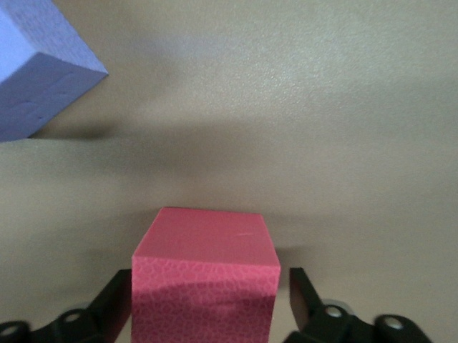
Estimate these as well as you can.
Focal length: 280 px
In pixel coordinates with the origin at the top-left and y increasing downward, which has the smaller y value: the purple block @ (50,67) or the pink block @ (205,266)? the purple block
Two claims: the purple block @ (50,67) is to the left of the pink block @ (205,266), or the purple block @ (50,67) is to the right of the pink block @ (205,266), from the camera's view. Which direction appears in the true claim: left or right? left
If the pink block @ (205,266) were moved slightly leftward in the frame, would it get farther from the purple block @ (50,67) in the image? no
